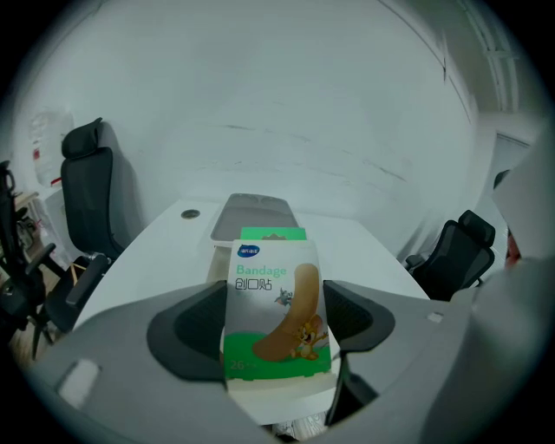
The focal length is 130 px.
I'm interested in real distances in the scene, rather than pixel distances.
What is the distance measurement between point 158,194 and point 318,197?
766mm

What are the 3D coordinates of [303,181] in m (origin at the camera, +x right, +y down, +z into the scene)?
(0.112, -0.169, 0.554)

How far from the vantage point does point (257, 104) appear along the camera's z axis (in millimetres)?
377

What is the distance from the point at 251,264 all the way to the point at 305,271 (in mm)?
40

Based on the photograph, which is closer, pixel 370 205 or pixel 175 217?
pixel 175 217

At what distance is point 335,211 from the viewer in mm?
645

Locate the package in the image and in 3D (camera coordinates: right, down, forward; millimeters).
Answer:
[275, 312], at (-1, 61, 75)

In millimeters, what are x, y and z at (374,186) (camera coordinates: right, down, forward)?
(522, -180, 601)

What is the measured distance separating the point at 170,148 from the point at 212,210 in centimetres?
31.7

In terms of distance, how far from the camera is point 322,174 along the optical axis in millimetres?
548

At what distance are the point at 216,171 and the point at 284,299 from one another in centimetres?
53.9

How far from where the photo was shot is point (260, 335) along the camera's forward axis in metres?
0.066

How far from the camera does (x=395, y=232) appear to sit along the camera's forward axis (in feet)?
2.715

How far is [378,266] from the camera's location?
0.375 metres

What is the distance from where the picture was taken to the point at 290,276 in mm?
89

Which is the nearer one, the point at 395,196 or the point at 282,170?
the point at 282,170

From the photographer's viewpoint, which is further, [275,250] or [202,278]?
[202,278]

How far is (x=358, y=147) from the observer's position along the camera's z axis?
49.6 centimetres
